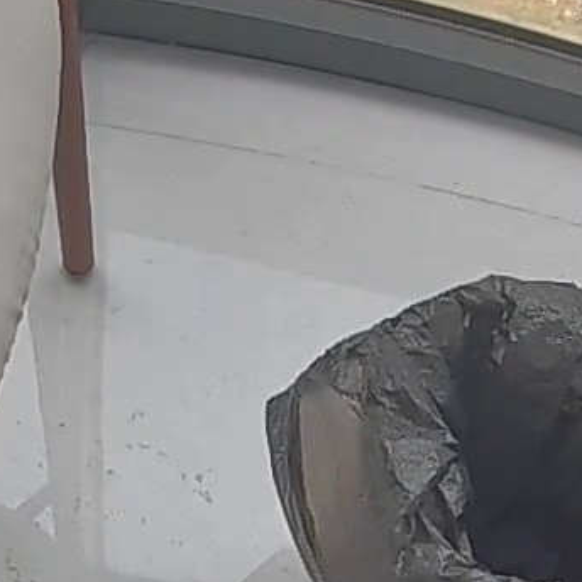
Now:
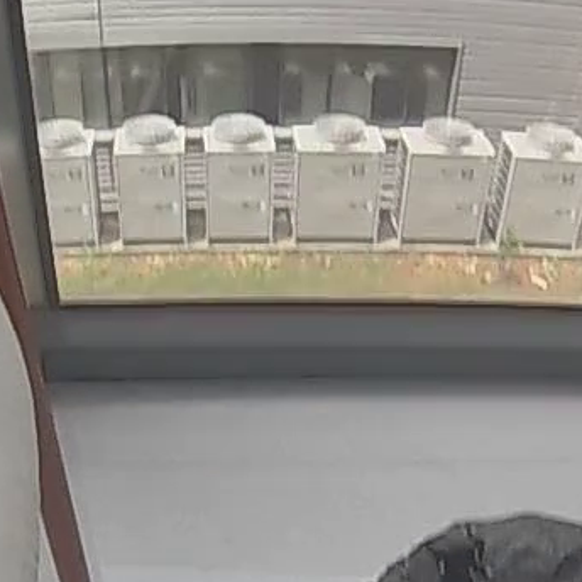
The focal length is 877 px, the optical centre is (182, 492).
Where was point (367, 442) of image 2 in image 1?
[407, 163]
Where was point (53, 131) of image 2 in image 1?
out of view
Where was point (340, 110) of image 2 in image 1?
out of view
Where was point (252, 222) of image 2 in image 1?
out of view
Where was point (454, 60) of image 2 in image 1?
out of view
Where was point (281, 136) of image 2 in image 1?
out of view
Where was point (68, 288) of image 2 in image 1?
out of view
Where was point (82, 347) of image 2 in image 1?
out of view
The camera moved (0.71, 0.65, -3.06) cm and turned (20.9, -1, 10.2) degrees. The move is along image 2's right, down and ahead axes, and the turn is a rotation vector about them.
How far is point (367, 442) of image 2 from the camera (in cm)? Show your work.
In image 1: (407, 163)
Lens distortion: too large to triangulate
Estimated depth ≈ 94.1 cm
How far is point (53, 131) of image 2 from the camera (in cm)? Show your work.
In image 1: out of view, so can't triangulate
Estimated depth ≈ 89.4 cm
